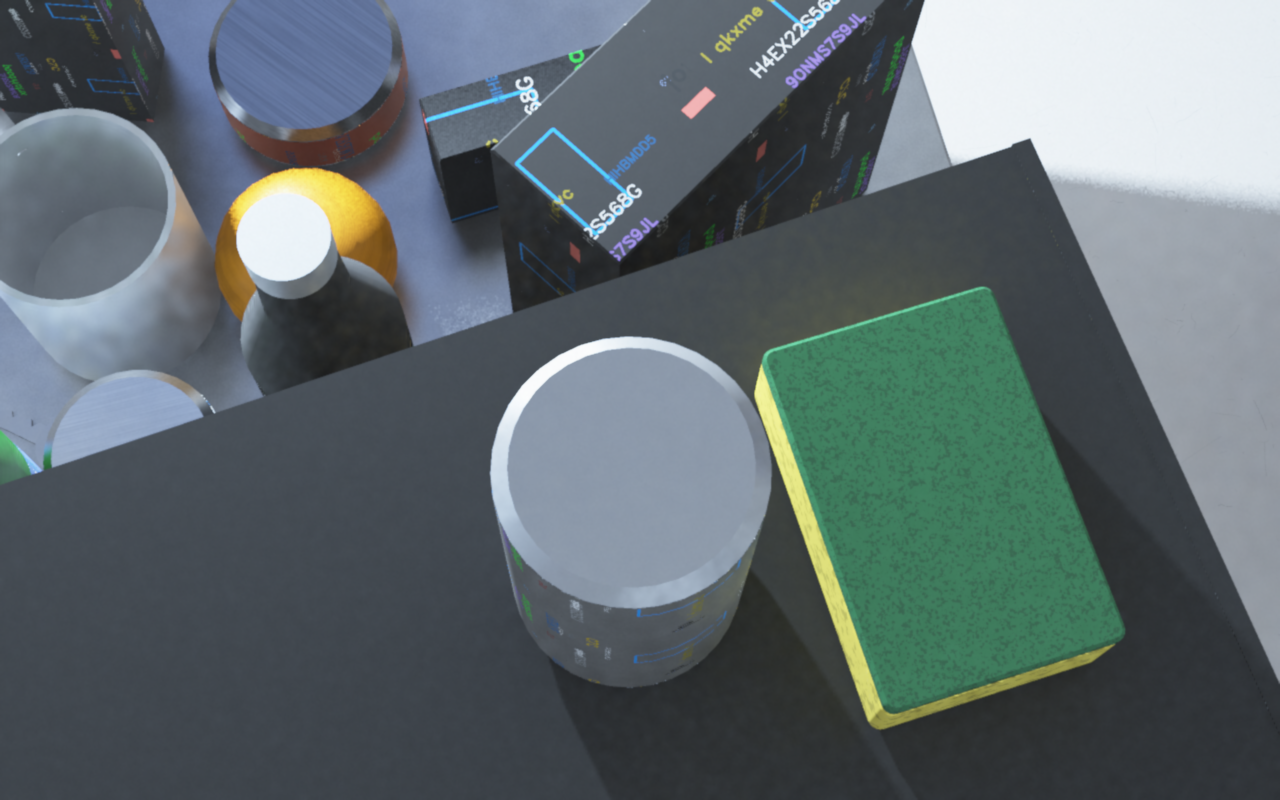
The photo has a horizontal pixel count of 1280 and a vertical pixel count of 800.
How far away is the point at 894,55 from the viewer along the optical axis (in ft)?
2.489

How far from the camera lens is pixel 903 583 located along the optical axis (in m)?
0.550

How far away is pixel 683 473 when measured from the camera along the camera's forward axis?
0.469 meters

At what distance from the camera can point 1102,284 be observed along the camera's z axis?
5.828ft

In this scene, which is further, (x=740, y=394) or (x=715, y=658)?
(x=715, y=658)

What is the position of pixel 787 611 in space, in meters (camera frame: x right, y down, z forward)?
(0.043, 0.061, 0.583)

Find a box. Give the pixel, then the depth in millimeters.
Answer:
[696,135], 676 millimeters

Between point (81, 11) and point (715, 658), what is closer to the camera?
point (715, 658)

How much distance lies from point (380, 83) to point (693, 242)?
0.220 metres

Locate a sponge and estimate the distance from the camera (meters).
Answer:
(934, 507), 0.556 meters

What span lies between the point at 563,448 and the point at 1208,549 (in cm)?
22.2

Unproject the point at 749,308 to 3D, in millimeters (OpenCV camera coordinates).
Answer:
(33, -28, 611)

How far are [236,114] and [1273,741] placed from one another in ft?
1.691

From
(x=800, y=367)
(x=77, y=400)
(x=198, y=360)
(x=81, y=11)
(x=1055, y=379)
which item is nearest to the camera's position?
(x=800, y=367)

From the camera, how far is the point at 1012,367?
0.568 m

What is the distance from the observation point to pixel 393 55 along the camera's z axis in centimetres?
88.1

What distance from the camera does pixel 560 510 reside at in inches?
18.33

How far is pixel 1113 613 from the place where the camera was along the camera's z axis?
0.548m

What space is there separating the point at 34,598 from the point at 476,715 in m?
0.132
